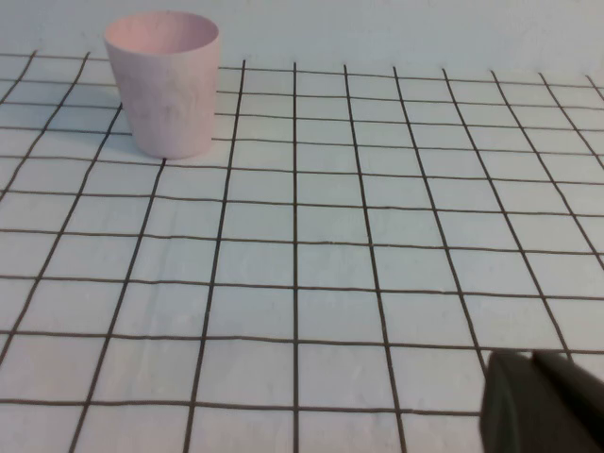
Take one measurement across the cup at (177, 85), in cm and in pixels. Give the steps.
Real size ≈ 6.0 cm
Opposite edges: (117, 85), (216, 85)
Size in pixels = 216 - 117 = 99 px
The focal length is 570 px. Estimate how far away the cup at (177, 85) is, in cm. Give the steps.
Depth = focal length × real size / size in pixels = 570 × 6.0 / 99 = 34.5 cm
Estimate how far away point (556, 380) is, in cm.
9.7
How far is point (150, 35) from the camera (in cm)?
38.3
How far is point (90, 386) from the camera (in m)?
0.255
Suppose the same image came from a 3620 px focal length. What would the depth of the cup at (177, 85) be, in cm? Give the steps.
Depth = focal length × real size / size in pixels = 3620 × 6.0 / 99 = 219.4 cm
